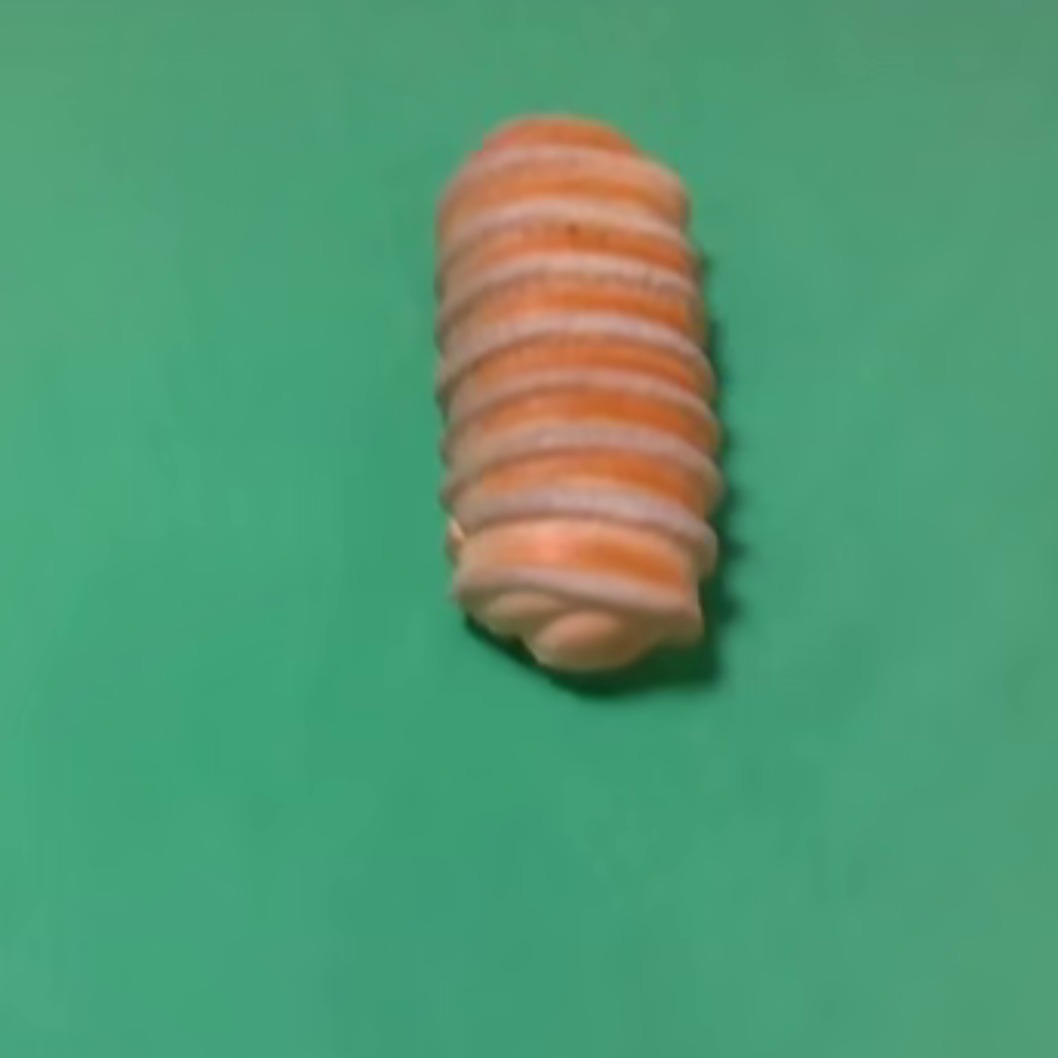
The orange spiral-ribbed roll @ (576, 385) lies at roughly 16 inches from the camera.
